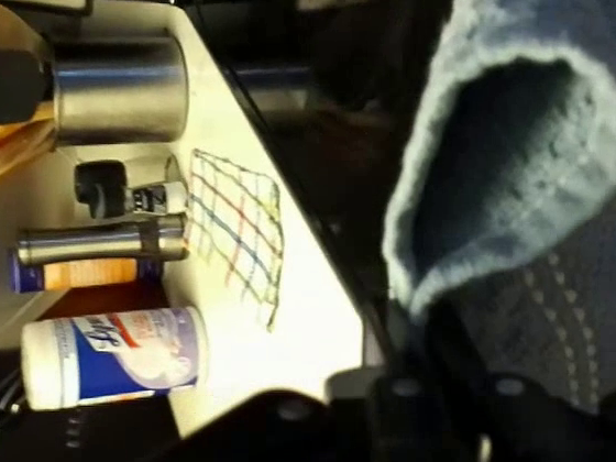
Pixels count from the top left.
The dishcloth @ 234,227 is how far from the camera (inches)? 33.2in
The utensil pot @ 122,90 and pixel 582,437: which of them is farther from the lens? The utensil pot @ 122,90
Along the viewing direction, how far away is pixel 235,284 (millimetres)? 847mm
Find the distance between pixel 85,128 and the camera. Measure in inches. 36.7in
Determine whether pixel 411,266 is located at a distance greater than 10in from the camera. No
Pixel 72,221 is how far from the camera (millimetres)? 1074mm
